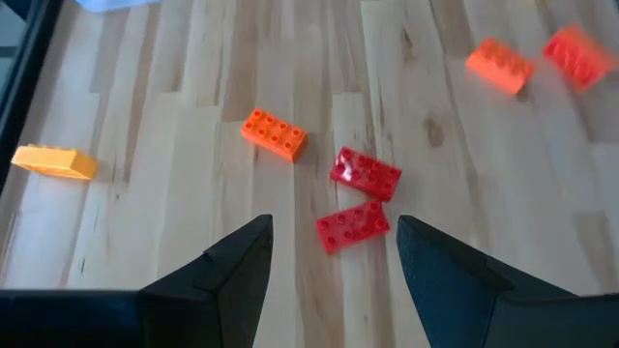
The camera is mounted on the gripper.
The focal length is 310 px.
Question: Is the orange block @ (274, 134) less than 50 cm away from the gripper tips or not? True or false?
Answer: True

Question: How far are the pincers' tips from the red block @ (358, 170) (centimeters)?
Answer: Roughly 20.1 cm

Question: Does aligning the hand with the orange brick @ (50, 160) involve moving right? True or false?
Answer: False

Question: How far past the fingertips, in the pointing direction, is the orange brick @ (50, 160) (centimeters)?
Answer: Roughly 20.3 cm

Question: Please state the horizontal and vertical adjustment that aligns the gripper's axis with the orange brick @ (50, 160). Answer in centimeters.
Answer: Left by 27.5 cm, down by 3.6 cm

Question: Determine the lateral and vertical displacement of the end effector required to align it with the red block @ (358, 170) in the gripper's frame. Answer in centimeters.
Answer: Right by 3.4 cm, down by 4.3 cm

